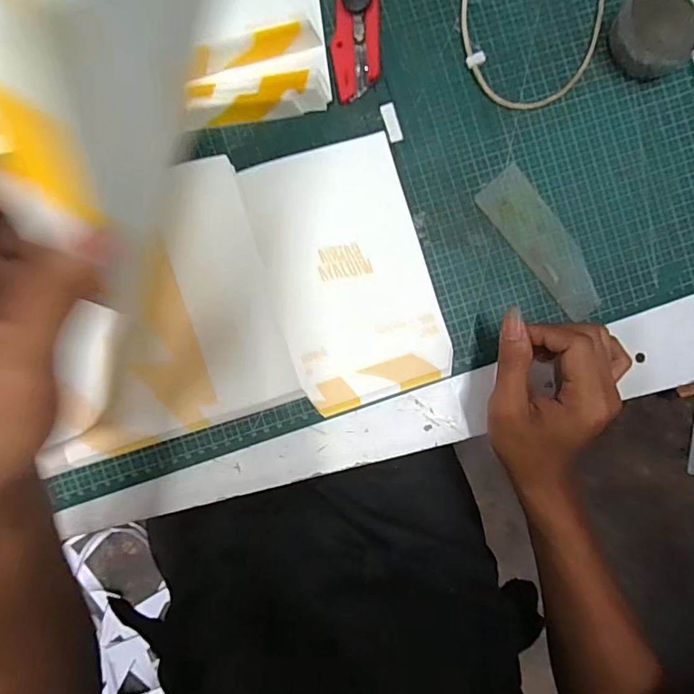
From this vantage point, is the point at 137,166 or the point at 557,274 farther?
the point at 557,274

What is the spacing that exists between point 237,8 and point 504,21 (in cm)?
19.5

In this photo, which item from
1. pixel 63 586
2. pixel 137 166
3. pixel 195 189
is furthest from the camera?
pixel 195 189

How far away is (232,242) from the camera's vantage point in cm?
34.1

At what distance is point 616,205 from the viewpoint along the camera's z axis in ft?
1.185

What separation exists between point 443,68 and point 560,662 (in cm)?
46.8

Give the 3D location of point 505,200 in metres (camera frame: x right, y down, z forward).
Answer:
(0.120, -0.110, 0.357)

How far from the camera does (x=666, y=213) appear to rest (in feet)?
1.192

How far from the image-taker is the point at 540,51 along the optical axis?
1.183ft

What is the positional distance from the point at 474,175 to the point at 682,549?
3.725ft

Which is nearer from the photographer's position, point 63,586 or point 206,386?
point 63,586

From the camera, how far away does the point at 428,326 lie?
34.9 centimetres

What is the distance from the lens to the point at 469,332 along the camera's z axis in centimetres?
35.7

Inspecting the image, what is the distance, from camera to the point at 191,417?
345mm

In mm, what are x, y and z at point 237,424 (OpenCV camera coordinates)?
(-80, 57, 351)

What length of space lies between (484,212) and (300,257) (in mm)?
142

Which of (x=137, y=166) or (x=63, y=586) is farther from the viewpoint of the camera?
(x=63, y=586)

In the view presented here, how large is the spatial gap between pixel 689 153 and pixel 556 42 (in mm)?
134

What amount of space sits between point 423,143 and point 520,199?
8.4 cm

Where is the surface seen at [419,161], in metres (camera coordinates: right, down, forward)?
(0.054, -0.138, 0.356)

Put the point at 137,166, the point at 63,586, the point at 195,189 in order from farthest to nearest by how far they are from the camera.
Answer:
1. the point at 195,189
2. the point at 63,586
3. the point at 137,166

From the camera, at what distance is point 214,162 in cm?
34.2

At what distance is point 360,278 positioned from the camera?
0.349 metres
